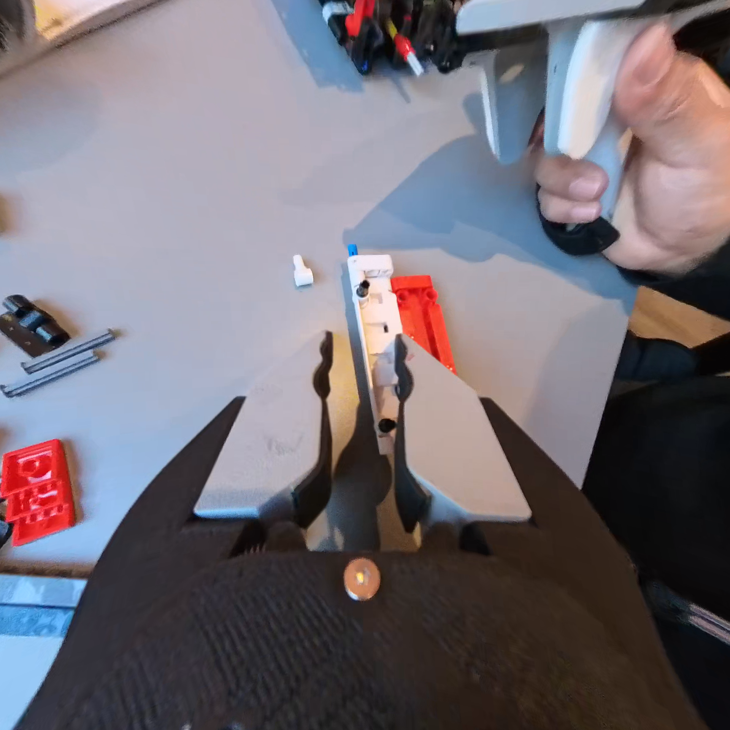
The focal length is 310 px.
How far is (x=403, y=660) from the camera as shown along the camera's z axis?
0.04 meters

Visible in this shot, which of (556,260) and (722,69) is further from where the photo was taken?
(722,69)

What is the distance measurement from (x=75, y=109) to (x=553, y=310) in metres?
0.28

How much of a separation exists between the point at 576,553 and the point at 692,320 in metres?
1.70

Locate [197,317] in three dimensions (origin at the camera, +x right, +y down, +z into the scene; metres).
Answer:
(-0.079, -0.022, 0.144)

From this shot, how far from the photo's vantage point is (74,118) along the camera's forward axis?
0.504 ft

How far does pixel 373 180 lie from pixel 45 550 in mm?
229

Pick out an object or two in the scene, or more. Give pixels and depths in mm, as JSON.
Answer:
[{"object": "red panel", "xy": [424, 316], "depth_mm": 164}, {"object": "white lego assembly", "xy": [373, 316], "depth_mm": 155}, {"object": "grey table", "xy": [197, 178], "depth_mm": 161}]

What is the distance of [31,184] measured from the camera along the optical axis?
0.14m

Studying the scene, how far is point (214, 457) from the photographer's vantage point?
0.07m

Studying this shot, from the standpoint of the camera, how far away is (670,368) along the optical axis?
279 millimetres

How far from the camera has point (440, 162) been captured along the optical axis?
0.20 m

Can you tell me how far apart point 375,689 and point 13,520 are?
0.14 m

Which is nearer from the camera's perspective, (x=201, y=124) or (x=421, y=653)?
(x=421, y=653)

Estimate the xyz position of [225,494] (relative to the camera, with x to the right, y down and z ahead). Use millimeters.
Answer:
(-30, 28, 67)

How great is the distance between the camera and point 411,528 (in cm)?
13.6

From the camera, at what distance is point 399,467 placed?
0.07m

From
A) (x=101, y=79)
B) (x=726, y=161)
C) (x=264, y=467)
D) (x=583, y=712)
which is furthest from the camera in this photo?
(x=101, y=79)
